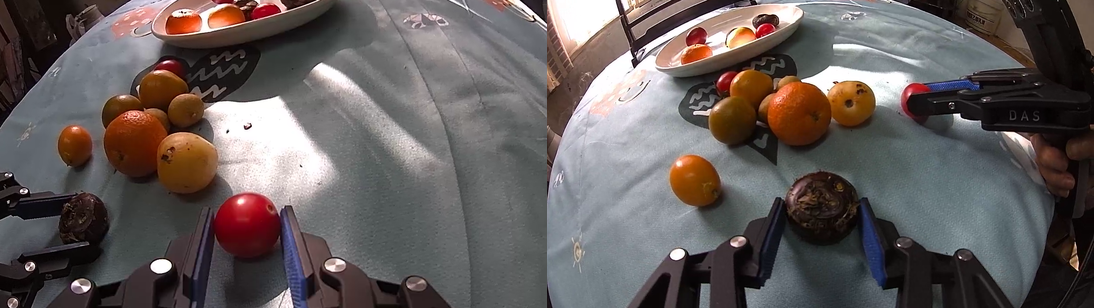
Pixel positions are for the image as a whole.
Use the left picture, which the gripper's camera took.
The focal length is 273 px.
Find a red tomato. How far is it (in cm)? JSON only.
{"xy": [247, 224], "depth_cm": 11.1}
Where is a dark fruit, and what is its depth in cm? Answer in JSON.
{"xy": [84, 222], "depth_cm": 14.8}
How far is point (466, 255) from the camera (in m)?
0.088
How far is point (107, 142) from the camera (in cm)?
16.7
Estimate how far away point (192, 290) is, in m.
0.073
